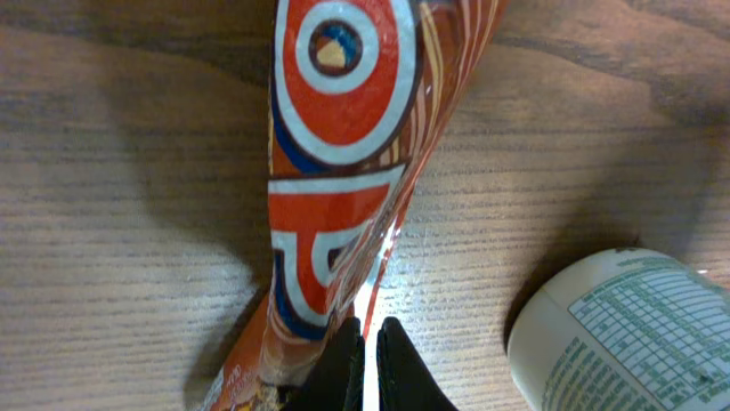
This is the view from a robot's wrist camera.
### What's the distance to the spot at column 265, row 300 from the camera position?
The z-distance from the camera to the spot at column 265, row 300 is 4 in.

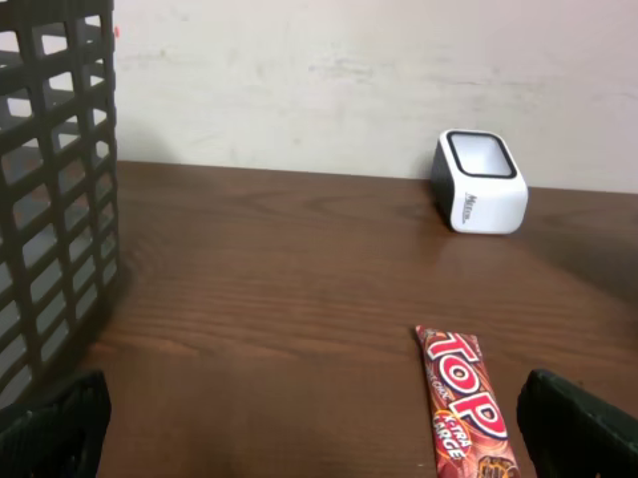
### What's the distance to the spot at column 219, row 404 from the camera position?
The z-distance from the camera to the spot at column 219, row 404 is 11 in.

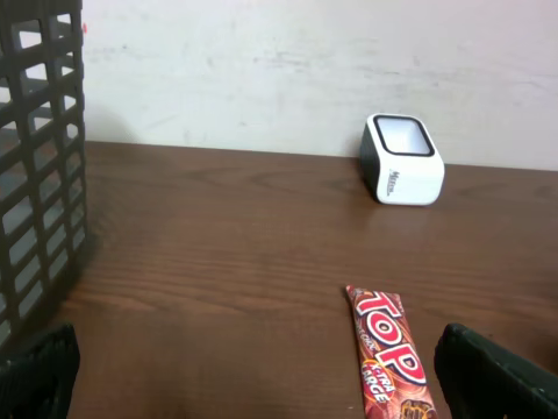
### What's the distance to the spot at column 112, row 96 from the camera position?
The z-distance from the camera to the spot at column 112, row 96 is 22 in.

